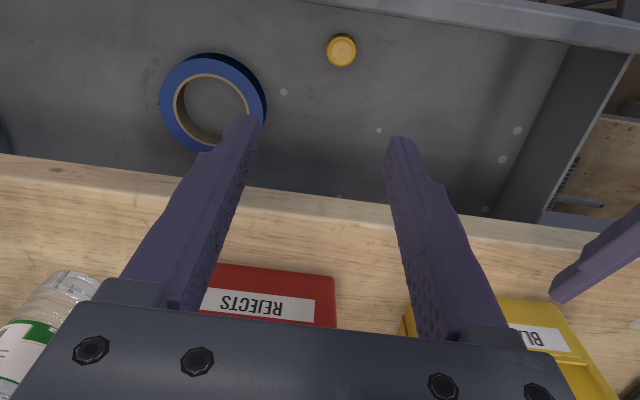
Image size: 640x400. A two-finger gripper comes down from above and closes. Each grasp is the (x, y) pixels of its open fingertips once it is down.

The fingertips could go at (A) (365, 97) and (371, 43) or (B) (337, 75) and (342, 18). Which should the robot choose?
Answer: B

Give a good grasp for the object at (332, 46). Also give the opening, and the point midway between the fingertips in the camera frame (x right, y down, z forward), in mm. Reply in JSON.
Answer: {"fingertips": [[316, 50], [365, 45]], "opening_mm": 51, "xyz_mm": [21, -157, 392]}

